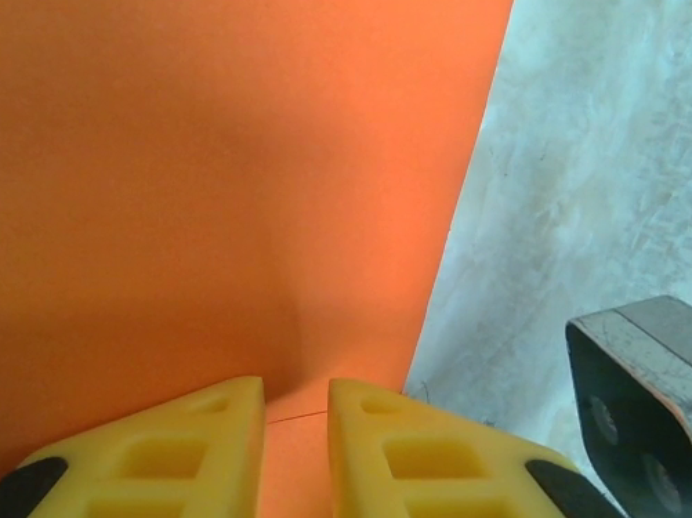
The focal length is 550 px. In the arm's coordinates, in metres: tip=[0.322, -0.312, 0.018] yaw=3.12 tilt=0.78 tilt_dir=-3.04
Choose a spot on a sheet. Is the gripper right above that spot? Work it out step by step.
Sheet: at (217, 145)
Spot straight below the gripper: (280, 392)
Error right in the picture ≈ -0.010 m
Error up in the picture ≈ 0.047 m
Picture right, in the arm's axes = (cos(yaw), sin(yaw)) = (cos(3.12), sin(3.12)) = (-1.000, 0.022)
Picture up, in the arm's axes = (-sin(yaw), cos(yaw)) = (-0.022, -1.000)
Move = error right × picture right + error up × picture up = -0.010 × (-1.000, 0.022) + 0.047 × (-0.022, -1.000) = (0.009, -0.047) m
Target = tip + move = (0.322, -0.312) + (0.009, -0.047) = (0.331, -0.359) m
Distance to move = √(0.009² + (-0.047)²) = 0.048 m
Lined up (within 0.02 m)? 0.048 ≥ 0.02, so no
